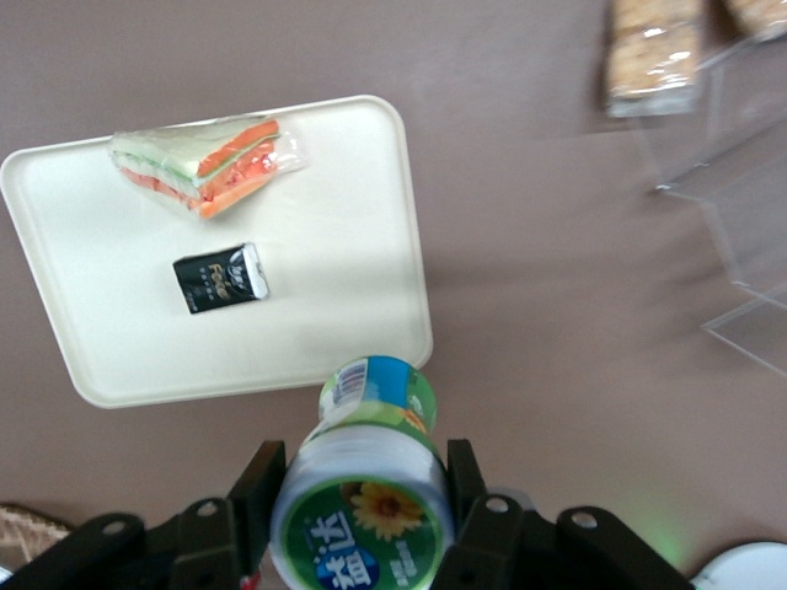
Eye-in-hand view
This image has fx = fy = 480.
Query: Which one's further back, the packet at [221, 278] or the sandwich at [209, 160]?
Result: the packet
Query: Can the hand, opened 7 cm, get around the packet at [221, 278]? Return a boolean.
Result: true
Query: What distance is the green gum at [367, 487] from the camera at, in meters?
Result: ~0.13 m
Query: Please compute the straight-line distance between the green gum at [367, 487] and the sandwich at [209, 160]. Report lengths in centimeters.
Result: ~30 cm
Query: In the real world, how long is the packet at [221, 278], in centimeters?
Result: ~8 cm
